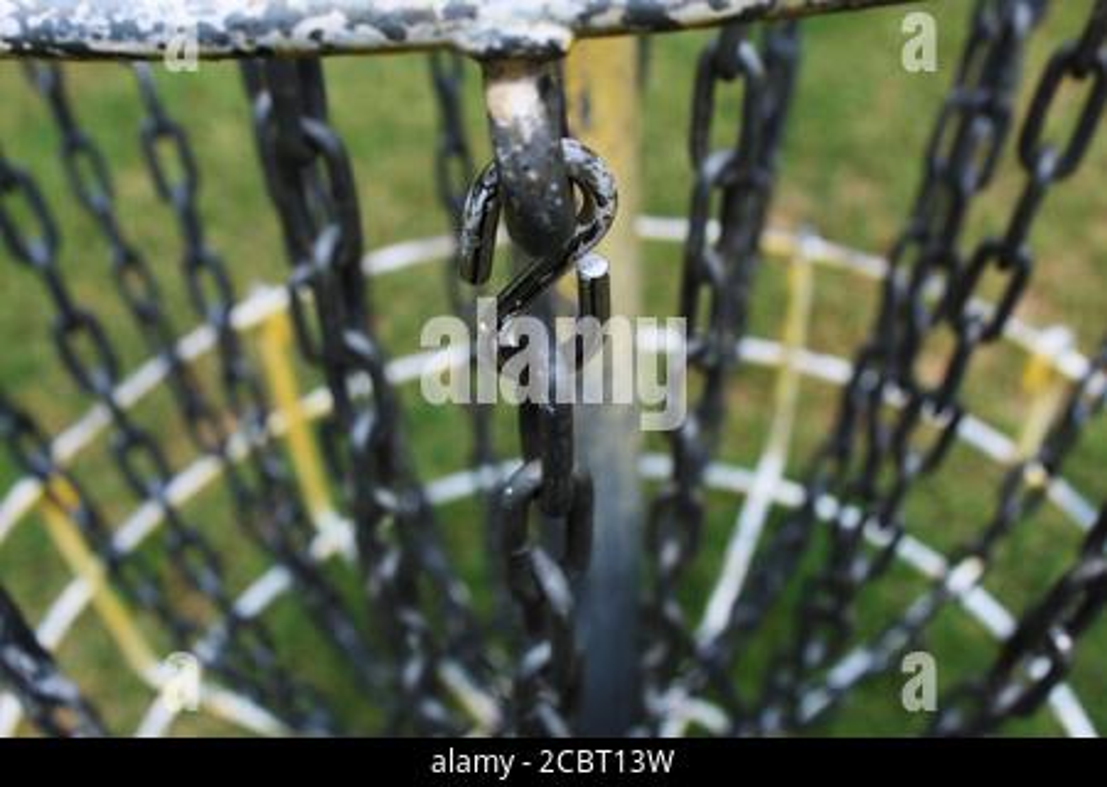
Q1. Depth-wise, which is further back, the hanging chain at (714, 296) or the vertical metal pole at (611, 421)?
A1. vertical metal pole

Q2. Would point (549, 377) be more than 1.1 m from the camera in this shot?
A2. No.

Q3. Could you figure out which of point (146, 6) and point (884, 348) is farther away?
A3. point (884, 348)

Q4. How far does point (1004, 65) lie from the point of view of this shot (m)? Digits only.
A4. 1.067

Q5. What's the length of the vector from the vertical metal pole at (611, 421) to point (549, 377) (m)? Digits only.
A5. 0.340

